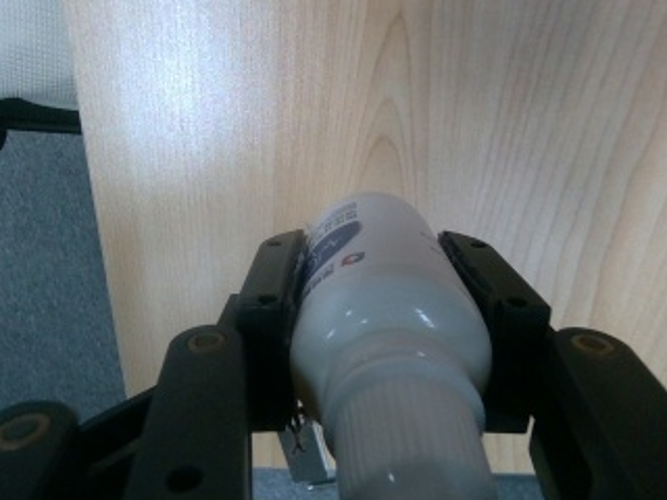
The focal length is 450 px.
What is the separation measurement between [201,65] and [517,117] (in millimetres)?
128

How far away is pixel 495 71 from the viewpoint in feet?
0.582

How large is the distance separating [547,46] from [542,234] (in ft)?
0.261

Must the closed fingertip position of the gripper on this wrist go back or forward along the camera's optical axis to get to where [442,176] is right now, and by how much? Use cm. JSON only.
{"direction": "forward", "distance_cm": 8.2}

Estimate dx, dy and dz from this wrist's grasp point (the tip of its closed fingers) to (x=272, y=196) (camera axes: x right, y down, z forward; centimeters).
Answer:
(-3.4, -3.2, 8.4)

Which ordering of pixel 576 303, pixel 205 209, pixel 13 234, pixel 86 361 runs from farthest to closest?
pixel 86 361
pixel 13 234
pixel 576 303
pixel 205 209

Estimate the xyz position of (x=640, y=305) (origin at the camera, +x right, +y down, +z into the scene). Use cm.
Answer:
(15.2, 2.7, 22.5)

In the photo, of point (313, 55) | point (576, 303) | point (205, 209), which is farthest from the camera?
point (576, 303)

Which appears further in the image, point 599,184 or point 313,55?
point 599,184

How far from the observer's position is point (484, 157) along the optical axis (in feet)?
0.629

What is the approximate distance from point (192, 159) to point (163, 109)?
0.073ft

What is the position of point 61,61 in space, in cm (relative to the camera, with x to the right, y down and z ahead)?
(-12.9, -8.9, 21.0)

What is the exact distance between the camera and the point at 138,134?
18.3cm

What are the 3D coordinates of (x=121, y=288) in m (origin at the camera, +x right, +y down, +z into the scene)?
(-0.101, 0.018, 0.214)

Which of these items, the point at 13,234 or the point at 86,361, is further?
the point at 86,361

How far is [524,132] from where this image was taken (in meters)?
0.188

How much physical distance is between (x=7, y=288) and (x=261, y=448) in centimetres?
81.2

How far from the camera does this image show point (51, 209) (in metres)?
0.768

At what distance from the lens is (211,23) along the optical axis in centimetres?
16.7

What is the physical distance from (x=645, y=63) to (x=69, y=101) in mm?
267

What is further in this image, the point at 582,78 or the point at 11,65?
the point at 11,65

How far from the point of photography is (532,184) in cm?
19.7

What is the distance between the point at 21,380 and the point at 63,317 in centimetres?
19.7

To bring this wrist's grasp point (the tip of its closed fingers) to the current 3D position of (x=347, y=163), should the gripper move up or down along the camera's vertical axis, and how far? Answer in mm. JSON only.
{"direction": "up", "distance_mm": 45}

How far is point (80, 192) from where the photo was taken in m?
0.756

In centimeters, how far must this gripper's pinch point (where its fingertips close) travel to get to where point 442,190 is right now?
10.0

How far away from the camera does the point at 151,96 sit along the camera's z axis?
177 millimetres
